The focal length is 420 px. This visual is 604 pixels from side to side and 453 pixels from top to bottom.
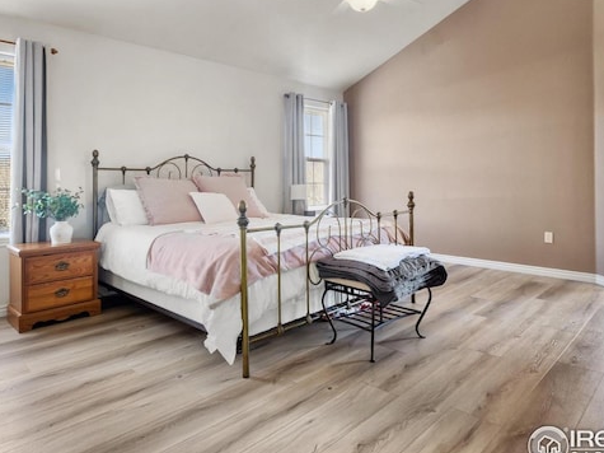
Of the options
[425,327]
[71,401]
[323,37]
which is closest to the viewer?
[71,401]

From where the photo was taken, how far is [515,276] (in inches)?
183

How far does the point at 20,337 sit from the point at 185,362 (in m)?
1.30

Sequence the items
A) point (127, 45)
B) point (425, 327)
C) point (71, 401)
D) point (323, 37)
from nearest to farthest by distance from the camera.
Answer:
point (71, 401), point (425, 327), point (127, 45), point (323, 37)

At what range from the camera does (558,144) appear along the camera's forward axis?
14.7ft

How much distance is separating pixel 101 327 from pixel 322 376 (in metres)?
1.76

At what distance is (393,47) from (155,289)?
439 centimetres

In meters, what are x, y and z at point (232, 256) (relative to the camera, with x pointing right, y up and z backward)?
(-0.39, -0.17, -2.33)

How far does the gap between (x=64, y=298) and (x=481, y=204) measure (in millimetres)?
4469

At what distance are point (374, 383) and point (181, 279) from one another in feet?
4.13

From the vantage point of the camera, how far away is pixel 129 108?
387 centimetres

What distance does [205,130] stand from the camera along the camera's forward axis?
14.8 feet

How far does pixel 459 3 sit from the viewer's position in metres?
4.94

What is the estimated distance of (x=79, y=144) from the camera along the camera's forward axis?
3.57 metres

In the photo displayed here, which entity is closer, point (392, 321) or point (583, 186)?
point (392, 321)

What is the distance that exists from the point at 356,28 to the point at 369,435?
14.1ft

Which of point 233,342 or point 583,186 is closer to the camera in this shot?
point 233,342

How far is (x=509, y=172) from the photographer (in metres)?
4.85

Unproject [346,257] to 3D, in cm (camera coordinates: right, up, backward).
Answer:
(28, -20, -270)

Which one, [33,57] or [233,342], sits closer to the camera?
[233,342]

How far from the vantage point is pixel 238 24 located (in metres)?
4.04

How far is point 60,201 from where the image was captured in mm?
3120

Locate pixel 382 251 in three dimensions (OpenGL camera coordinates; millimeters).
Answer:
(516, -160, -2766)
